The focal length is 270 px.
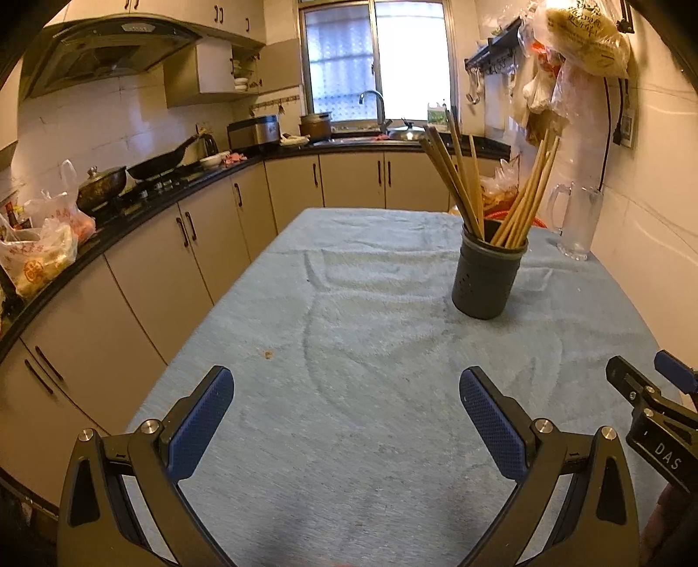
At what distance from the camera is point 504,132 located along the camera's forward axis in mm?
1146

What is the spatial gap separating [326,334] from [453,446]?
0.179 meters

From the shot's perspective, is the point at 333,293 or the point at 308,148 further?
the point at 308,148

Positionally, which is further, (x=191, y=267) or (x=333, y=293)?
(x=191, y=267)

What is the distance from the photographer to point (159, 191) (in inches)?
34.51

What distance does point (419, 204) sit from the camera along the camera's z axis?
1.444 m

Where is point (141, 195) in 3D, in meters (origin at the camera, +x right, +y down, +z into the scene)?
(-0.839, -0.388, 0.806)

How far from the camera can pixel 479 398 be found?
8.9 centimetres

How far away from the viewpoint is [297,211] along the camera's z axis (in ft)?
5.321

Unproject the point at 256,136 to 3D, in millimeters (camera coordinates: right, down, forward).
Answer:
(-539, -915, 1335)

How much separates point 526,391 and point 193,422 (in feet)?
0.902

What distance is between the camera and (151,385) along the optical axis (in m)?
0.769

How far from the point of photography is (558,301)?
310 mm

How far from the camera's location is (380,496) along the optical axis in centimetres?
15.4

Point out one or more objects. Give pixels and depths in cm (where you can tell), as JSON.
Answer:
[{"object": "clear glass mug", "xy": [576, 225]}, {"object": "dark grey utensil holder", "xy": [487, 279], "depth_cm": 26.7}, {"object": "blue cloth-covered table", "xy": [371, 340], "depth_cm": 28.6}]

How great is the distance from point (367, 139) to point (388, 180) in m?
0.310

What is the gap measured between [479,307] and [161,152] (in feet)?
5.851

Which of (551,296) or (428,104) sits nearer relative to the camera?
(551,296)
